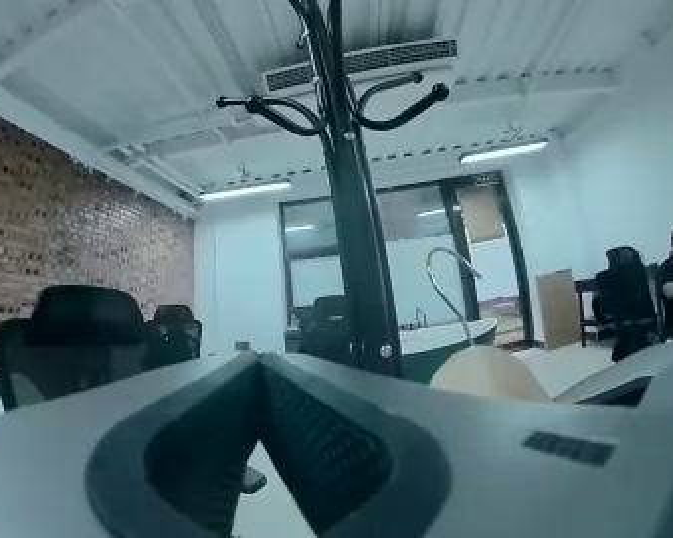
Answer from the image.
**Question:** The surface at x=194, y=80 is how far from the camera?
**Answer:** Maybe 2.80 metres.

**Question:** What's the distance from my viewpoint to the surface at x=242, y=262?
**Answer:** Somewhere near 6.36 metres.

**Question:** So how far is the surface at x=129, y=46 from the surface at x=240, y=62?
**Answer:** About 1.26 metres apart.

